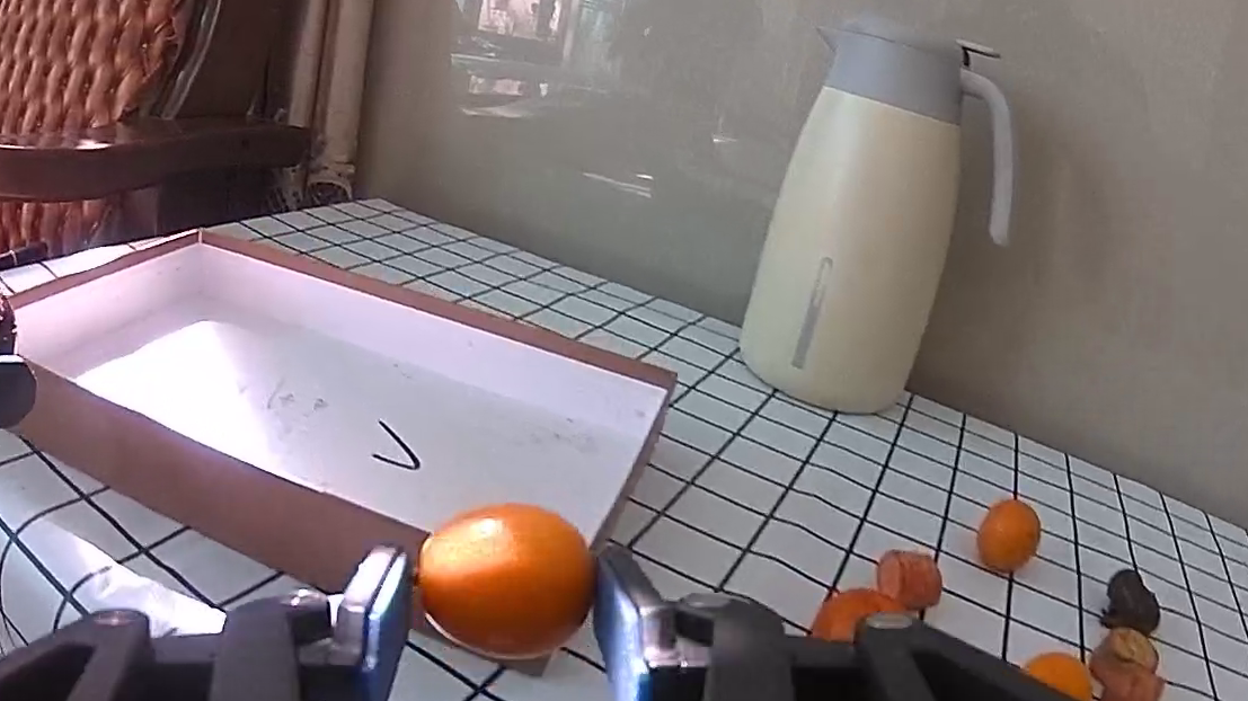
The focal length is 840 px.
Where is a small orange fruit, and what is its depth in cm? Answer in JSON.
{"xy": [502, 575], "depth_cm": 13.3}
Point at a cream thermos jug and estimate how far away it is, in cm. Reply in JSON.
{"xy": [859, 233], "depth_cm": 52.0}
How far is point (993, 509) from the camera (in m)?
0.400
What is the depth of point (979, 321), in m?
0.608
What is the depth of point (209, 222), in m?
0.818
